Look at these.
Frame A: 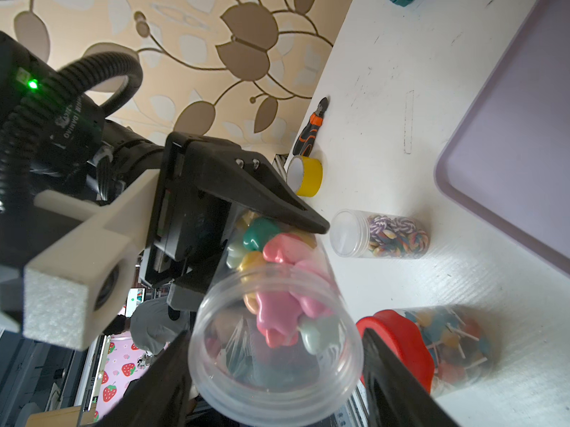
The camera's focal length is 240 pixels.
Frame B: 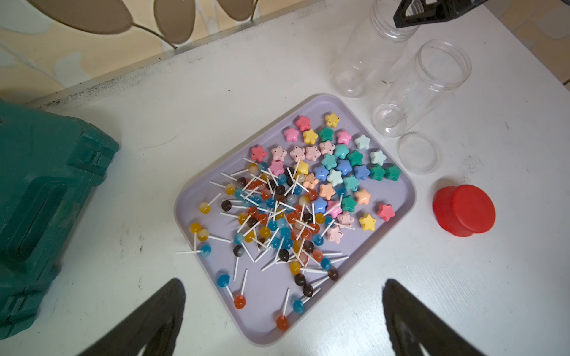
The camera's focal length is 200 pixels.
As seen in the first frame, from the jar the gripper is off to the left.
